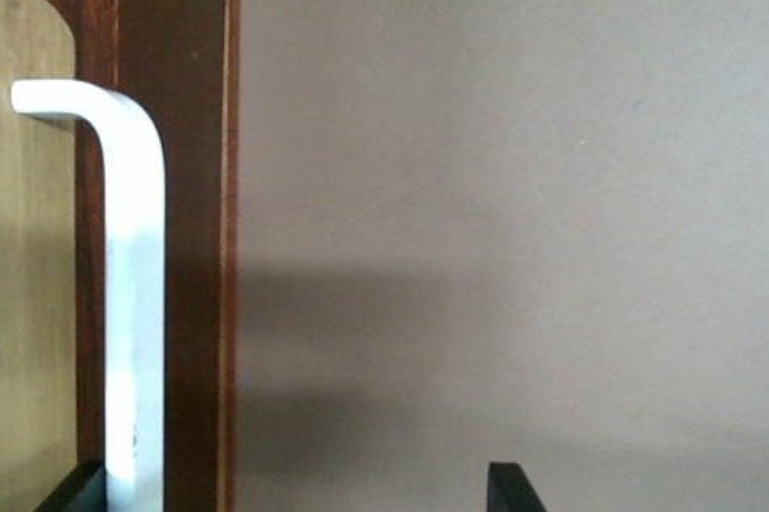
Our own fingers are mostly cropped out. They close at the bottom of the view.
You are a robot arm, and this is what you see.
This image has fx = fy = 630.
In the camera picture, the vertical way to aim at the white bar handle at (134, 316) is up.
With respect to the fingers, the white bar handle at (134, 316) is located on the left.
